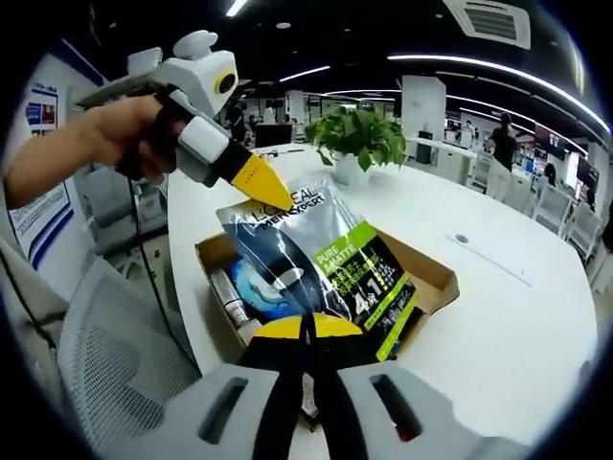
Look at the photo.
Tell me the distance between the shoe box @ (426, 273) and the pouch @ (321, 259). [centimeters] 25.9 centimeters.
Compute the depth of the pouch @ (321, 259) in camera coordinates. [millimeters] 138 millimeters.
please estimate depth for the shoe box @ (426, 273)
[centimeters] 29.7 centimeters.
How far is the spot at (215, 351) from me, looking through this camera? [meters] 0.215 meters.
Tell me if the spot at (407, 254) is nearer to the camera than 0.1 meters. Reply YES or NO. NO.
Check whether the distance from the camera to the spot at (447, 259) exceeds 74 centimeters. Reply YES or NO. NO.
